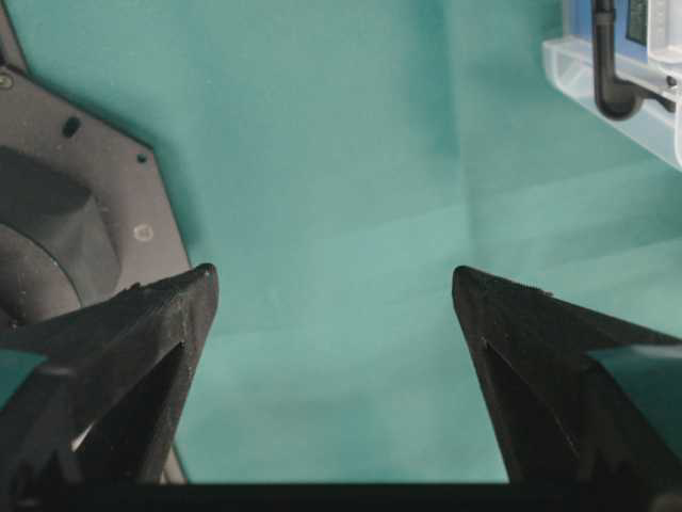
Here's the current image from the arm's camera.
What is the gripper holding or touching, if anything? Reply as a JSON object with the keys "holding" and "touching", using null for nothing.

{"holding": null, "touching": null}

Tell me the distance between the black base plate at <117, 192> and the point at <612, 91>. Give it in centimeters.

Roughly 27.2 cm in a straight line.

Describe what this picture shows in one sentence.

Two dark gripper fingers are open above a teal cloth-like surface, with a dark metal plate with holes and a curved raised part on the left and part of a clear plastic container at the top right.

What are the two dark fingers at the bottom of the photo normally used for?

Grasping and holding objects

